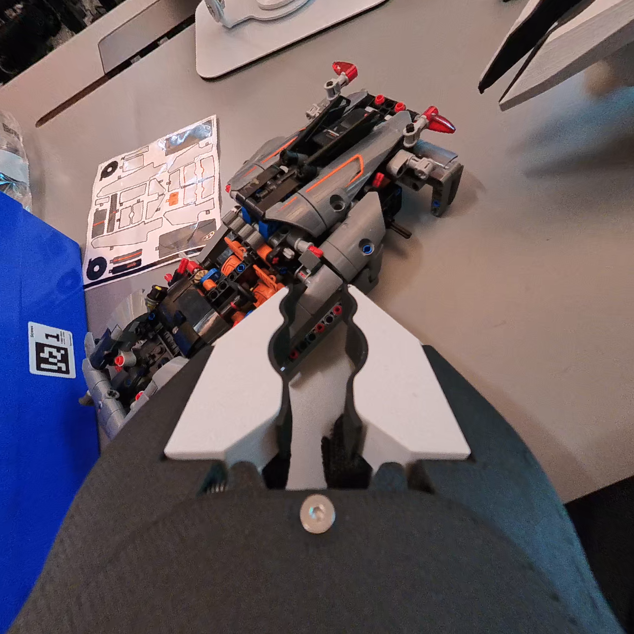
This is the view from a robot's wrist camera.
**Question:** Need depth of the spot at 35,490 from the camera.
A: 43 millimetres
B: 158 millimetres
C: 83 millimetres
**Answer:** B

**Question:** What's the range from the camera to the spot at 614,581?
A: 87 millimetres
B: 144 millimetres
**Answer:** B

**Question:** Tell me the distance from the viewpoint to the spot at 630,13.
A: 67 millimetres
B: 276 millimetres
C: 107 millimetres
D: 172 millimetres
**Answer:** C

**Question:** Can you estimate how far the spot at 473,31 is from the spot at 614,581?
A: 714 millimetres
B: 384 millimetres
**Answer:** B

**Question:** How far from the spot at 630,13 is the spot at 468,598?
A: 125 millimetres
B: 50 millimetres
C: 79 millimetres
D: 197 millimetres
**Answer:** D

**Question:** Can you tell how far the spot at 473,31 is from the camera?
A: 232 millimetres
B: 411 millimetres
C: 726 millimetres
D: 1285 millimetres
**Answer:** A

**Question:** Depth of the spot at 468,598 from the viewer?
A: 124 millimetres
B: 40 millimetres
C: 70 millimetres
**Answer:** B

